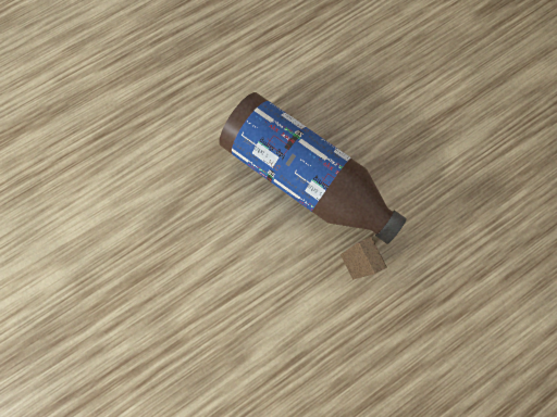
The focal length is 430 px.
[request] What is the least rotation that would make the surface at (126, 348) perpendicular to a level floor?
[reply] 90°
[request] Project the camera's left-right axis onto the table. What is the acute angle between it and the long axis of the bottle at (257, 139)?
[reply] 36°
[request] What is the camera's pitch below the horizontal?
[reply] 77°
